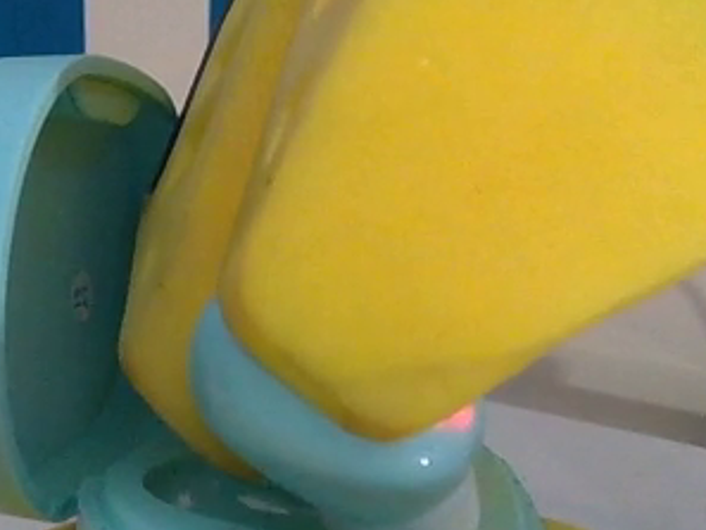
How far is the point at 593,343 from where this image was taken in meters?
0.728

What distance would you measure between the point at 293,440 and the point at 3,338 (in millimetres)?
29

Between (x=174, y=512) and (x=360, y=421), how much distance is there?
25mm

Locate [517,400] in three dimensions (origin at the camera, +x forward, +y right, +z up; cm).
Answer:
(76.2, 13.1, -10.8)

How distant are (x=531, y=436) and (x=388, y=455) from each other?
617 mm

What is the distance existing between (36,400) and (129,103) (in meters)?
0.030

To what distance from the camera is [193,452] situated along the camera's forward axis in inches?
3.09

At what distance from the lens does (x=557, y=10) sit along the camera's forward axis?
4.9 cm

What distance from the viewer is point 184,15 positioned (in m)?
0.722

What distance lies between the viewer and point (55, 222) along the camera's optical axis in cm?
8.7

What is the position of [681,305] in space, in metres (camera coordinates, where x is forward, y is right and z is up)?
(0.697, 0.239, -0.029)

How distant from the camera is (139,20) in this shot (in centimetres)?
73.4

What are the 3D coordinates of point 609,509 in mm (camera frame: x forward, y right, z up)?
(588, 158, -151)

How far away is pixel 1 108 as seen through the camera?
76mm

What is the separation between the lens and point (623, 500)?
0.597m

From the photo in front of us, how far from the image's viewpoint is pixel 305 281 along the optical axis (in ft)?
0.173

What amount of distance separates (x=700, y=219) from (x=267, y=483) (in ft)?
0.129
